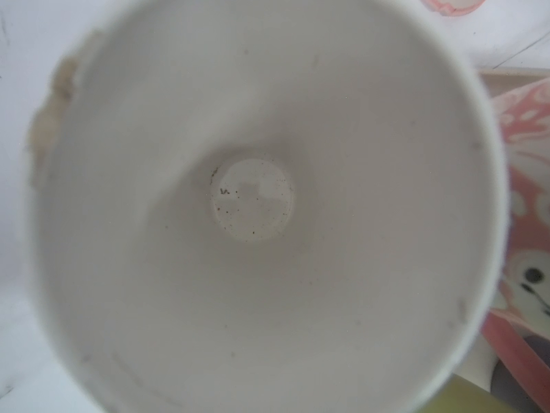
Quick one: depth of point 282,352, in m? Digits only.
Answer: 0.072
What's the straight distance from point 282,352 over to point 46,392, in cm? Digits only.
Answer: 16.4
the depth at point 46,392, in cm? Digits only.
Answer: 13.0
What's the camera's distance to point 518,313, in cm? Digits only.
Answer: 8.1
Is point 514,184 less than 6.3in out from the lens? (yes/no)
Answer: Yes.
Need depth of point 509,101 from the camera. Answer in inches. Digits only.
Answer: 3.4
